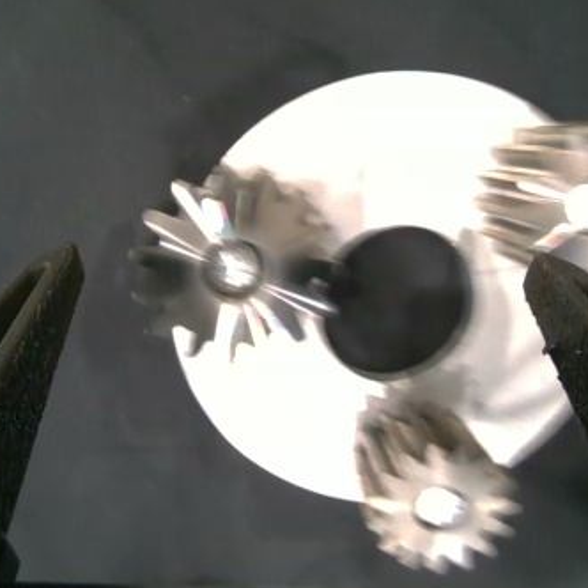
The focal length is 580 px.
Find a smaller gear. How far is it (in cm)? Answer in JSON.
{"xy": [436, 486], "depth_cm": 16.9}
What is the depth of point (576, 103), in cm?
17.7
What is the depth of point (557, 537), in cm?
21.5
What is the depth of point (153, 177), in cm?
17.4
